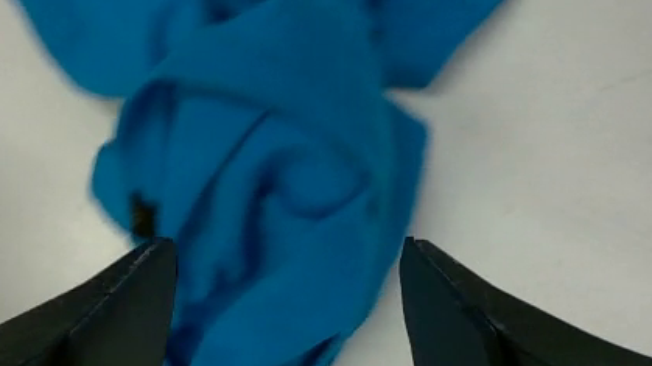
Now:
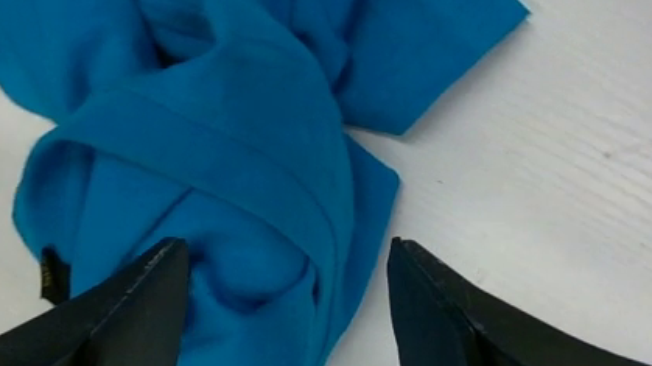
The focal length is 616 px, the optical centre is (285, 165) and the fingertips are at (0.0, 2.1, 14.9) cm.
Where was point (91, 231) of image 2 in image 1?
[175, 170]
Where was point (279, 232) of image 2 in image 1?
[340, 149]
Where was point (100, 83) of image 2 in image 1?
[176, 43]
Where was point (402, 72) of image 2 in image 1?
[421, 32]
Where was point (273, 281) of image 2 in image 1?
[335, 194]
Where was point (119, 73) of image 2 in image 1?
[193, 31]
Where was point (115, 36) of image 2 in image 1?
[186, 5]
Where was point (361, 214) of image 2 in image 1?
[398, 160]
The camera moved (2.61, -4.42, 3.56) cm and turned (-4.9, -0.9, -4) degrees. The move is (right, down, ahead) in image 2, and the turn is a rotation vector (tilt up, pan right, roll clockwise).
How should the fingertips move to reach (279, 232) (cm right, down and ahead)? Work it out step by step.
Same point in image 1: (340, 149)
Lens distortion: small
Without the rotation = (340, 149) rotated by (4.9, 0.9, 4) degrees = (353, 100)
Parallax in y = 100 - 232 = -132 px
Pixels from centre = 100 - 165 = -65 px
Depth = (focal length * move down - pixels from centre * move ahead) / parallax = (616 * (-4.42) - (-65) * 3.56) / (-132) = (-2722.72 - (-231.4)) / (-132) = -2491.32 / (-132) = 18.9 cm
Right of the camera = (x - centre x) * depth / focal length = (279 - 285) * 18.9 / 616 = -0.2 cm
Down from the camera = (y - centre y) * depth / focal length = (232 - 165) * 18.9 / 616 = 2.1 cm
From the fingertips = (right, down, depth) - fingertips = (-0.2, 2.1, 18.9) - (0.0, 2.1, 14.9) = (-0.2, 0.0, 4.0) cm
Between the fingers? no
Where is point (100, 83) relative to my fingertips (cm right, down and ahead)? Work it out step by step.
Same point in image 1: (176, 43)
Lens distortion: small
Without the rotation = (176, 43) rotated by (4.9, 0.9, 4) degrees = (195, -20)
Parallax in y = -20 - 83 = -103 px
Pixels from centre = -20 - 165 = -185 px
Depth = (focal length * move down - pixels from centre * move ahead) / parallax = (616 * (-4.42) - (-185) * 3.56) / (-103) = (-2722.72 - (-658.6)) / (-103) = -2064.12 / (-103) = 20.0 cm
Right of the camera = (x - centre x) * depth / focal length = (100 - 285) * 20.0 / 616 = -6.0 cm
Down from the camera = (y - centre y) * depth / focal length = (83 - 165) * 20.0 / 616 = -2.7 cm
From the fingertips = (right, down, depth) - fingertips = (-6.0, -2.7, 20.0) - (0.0, 2.1, 14.9) = (-6.0, -4.8, 5.1) cm
Between the fingers? no
